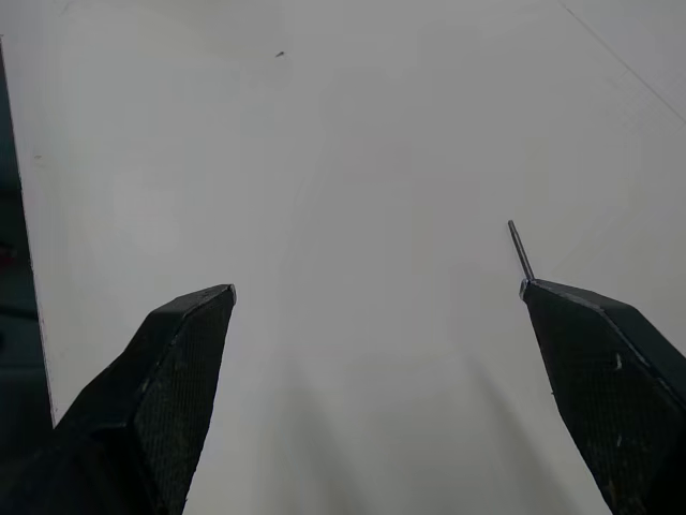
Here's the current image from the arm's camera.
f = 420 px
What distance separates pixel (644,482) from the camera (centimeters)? Maybe 6.2 centimeters.
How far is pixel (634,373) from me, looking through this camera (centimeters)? Around 6.3 centimeters.
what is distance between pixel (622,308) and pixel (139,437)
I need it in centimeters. My estimate is 8.0 centimeters.
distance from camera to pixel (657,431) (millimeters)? Somewhere near 59 millimeters.
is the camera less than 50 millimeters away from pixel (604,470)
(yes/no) no
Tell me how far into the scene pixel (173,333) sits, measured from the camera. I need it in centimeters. Estimated at 7.0 centimeters.
